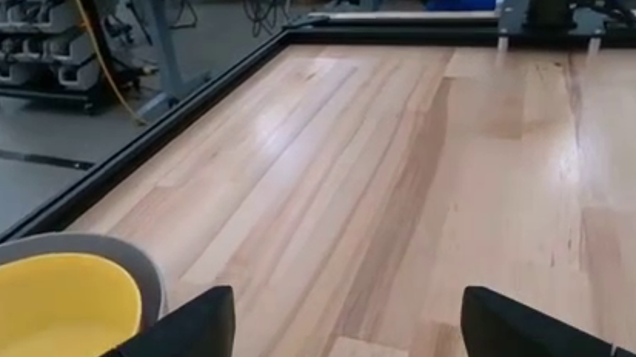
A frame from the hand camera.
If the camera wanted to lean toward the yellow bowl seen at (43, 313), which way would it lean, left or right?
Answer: left
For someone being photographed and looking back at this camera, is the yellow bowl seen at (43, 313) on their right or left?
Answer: right
